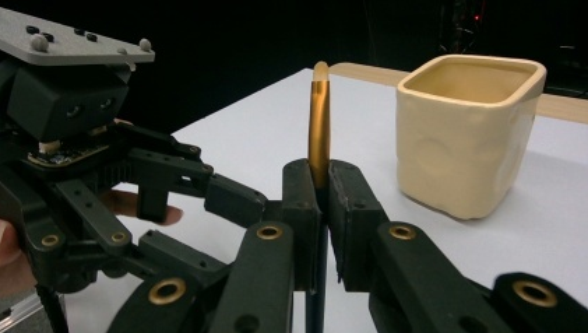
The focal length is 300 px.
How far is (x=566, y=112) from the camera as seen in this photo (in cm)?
38.2

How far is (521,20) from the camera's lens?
1.64 metres

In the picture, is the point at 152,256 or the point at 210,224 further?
the point at 210,224

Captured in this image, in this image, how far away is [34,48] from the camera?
0.413 feet

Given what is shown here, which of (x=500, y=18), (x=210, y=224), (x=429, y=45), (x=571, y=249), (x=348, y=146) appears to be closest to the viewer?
(x=571, y=249)

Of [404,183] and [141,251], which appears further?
[404,183]

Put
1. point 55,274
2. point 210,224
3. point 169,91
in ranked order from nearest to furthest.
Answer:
point 55,274
point 210,224
point 169,91

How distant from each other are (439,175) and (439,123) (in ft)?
0.15

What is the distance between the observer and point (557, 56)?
5.333 feet

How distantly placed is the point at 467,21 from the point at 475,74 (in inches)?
73.66

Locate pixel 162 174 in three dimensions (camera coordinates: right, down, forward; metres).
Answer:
(-0.076, 0.004, 0.176)

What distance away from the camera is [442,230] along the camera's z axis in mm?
255

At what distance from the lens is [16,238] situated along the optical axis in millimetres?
122

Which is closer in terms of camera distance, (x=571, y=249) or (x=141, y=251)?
(x=141, y=251)

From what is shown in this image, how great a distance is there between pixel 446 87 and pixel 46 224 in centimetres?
29.7

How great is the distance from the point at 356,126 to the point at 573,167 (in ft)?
0.75

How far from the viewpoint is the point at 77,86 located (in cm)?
14.4

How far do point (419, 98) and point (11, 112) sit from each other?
0.23 metres

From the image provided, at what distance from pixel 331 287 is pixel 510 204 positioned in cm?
17.1

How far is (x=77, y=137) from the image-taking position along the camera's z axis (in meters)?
0.16

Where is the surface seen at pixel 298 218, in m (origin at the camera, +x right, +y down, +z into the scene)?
(0.001, 0.012, 0.072)

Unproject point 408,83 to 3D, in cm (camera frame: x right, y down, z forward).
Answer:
(9.1, -6.6, 24.2)

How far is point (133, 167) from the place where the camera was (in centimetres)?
17.3
